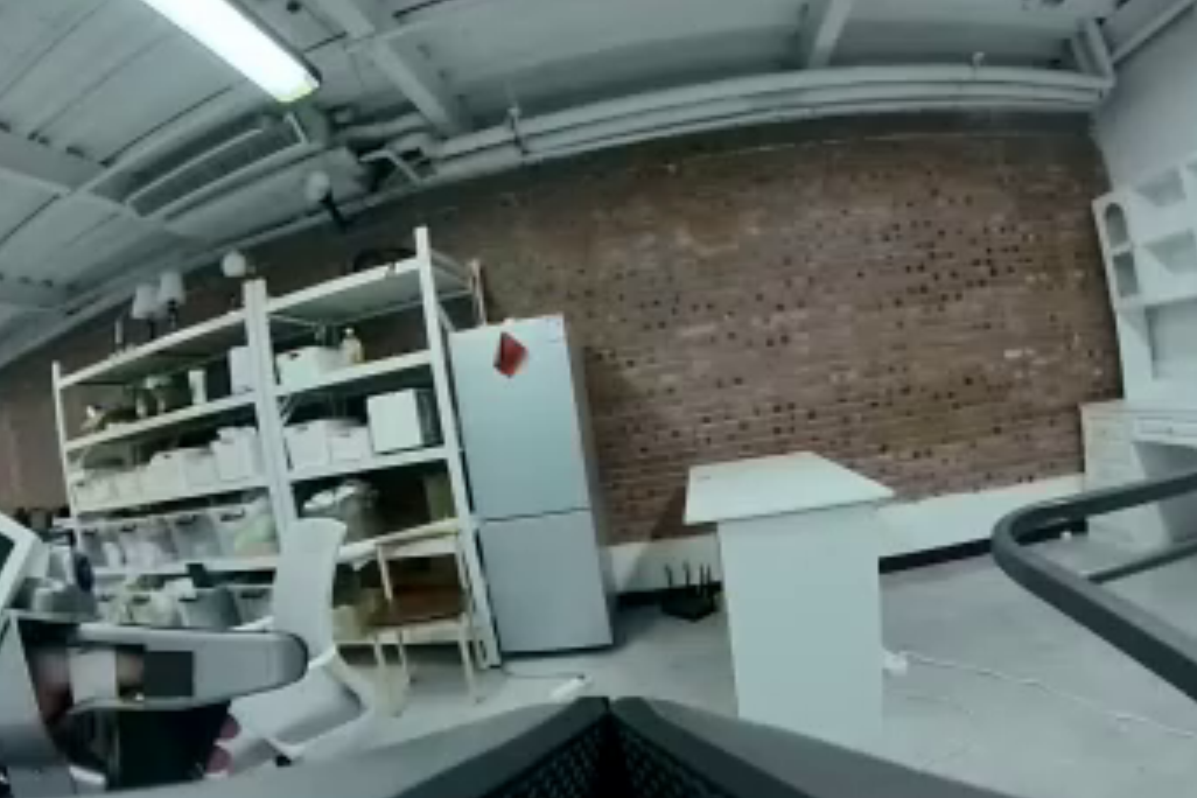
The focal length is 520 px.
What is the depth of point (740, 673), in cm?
147.3
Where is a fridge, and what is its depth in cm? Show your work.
Position in the image: (526, 484)
Edges: (471, 496), (596, 478)
Apparent size = sqrt((596 - 471)**2 + (496 - 478)**2) = 126 px
Physical size ~ 55.4 cm
Distance from the camera = focal length * physical size / apparent size = 520 * 55.4 / 126 = 228.6 cm
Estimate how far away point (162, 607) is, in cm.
234.8
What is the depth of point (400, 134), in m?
2.344
